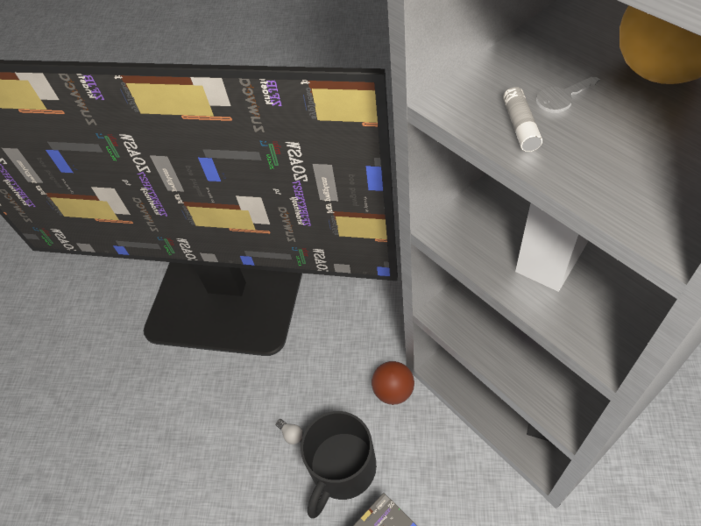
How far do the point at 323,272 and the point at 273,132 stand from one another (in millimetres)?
252

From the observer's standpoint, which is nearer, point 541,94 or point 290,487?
point 541,94

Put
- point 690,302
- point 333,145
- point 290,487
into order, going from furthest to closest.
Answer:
point 290,487
point 333,145
point 690,302

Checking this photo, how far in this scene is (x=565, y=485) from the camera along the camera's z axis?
0.656m

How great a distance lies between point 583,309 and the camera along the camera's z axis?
510 mm

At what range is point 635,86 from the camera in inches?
17.17

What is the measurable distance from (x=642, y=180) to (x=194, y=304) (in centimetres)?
69.7

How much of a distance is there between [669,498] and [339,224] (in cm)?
50.6

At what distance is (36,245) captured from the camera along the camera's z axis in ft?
2.896

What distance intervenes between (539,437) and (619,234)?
18.18 inches

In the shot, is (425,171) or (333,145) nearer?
(425,171)

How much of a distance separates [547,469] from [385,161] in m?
0.422

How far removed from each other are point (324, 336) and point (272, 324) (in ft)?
0.257

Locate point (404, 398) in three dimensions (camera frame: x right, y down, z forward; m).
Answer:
(0.070, 0.175, 0.787)

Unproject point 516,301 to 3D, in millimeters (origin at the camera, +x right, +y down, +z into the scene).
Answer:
(142, 33, 521)

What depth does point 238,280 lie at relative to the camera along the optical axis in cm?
91.0

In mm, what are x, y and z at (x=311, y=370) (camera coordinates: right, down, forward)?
(-55, 151, 858)

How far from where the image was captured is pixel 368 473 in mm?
725

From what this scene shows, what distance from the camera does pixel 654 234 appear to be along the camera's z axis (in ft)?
1.190

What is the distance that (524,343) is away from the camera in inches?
26.21

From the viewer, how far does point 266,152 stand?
0.639 meters

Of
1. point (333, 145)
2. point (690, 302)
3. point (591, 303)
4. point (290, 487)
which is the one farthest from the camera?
point (290, 487)

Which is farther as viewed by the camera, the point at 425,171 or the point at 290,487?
the point at 290,487
